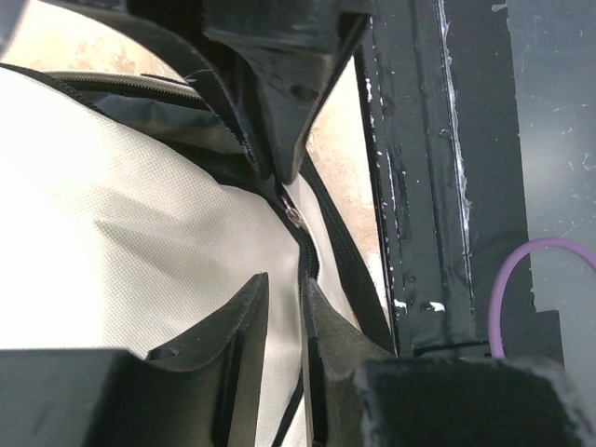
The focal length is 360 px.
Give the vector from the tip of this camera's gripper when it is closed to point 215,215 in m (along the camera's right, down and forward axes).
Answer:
(-0.027, -0.029, -0.004)

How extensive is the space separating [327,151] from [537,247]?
0.178 metres

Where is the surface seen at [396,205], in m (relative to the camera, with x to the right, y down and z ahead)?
(0.071, -0.016, 0.281)

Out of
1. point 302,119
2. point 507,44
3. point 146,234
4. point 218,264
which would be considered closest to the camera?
point 302,119

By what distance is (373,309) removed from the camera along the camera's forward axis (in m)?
0.283

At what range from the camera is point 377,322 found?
0.930ft

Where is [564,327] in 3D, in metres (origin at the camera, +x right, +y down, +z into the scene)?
(0.204, 0.079, 0.280)

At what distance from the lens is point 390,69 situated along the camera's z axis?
27.4cm

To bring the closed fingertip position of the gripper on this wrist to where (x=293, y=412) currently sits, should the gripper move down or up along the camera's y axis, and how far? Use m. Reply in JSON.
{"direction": "down", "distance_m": 0.077}

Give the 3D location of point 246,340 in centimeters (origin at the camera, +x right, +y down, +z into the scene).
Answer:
(-1.4, 2.8, 8.9)

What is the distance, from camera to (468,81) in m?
0.270

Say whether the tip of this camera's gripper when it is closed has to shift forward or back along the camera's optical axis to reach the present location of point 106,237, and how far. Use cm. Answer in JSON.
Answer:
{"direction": "back", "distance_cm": 2.1}

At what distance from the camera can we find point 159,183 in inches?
5.09

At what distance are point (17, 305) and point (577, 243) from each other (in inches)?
13.68

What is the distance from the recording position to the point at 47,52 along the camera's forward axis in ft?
0.909

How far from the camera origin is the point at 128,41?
0.904 ft

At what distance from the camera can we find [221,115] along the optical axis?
4.92 inches

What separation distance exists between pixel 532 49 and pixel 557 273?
170 millimetres

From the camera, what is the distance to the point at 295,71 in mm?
82

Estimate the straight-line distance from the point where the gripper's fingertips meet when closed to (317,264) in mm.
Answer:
36

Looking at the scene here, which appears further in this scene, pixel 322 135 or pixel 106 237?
pixel 322 135

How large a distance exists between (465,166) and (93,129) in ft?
0.813

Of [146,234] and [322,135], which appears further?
[322,135]

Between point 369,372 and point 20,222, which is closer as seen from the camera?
point 369,372

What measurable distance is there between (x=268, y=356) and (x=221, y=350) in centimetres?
11.5

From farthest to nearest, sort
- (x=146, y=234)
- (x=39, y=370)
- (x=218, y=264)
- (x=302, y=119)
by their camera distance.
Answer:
(x=218, y=264) → (x=146, y=234) → (x=302, y=119) → (x=39, y=370)

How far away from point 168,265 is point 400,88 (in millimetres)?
219
